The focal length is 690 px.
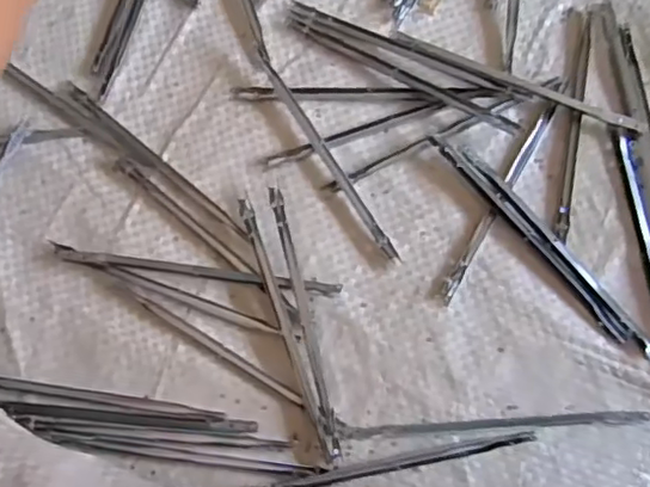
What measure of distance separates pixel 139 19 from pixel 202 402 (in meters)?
0.200

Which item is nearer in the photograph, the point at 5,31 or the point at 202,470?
the point at 5,31

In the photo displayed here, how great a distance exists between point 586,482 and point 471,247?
4.54 inches

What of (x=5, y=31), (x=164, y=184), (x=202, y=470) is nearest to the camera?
(x=5, y=31)

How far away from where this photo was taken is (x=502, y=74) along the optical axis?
13.66 inches

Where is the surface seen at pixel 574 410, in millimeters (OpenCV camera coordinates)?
(112, 75, 309)

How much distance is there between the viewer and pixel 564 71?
1.140 ft

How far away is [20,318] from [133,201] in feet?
0.247

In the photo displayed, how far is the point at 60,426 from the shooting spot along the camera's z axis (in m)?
0.308

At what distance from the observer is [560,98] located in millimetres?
343

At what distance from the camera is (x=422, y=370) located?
31.2 cm

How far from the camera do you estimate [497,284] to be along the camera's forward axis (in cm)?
32.1

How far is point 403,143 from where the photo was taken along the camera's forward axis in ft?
1.117

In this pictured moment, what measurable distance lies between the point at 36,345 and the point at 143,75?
14.4cm

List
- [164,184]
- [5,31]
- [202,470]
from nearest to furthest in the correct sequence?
[5,31] < [202,470] < [164,184]

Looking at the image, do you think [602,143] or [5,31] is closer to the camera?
[5,31]

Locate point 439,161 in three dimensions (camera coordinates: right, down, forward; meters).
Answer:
(0.056, -0.040, 0.336)

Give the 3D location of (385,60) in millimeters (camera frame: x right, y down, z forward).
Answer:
(31, -93, 348)

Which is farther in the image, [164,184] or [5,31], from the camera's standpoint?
[164,184]

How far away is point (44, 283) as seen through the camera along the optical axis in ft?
1.071

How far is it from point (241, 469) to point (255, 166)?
14.2 centimetres

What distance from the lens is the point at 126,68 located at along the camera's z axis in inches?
13.91

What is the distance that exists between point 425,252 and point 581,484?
0.404 feet
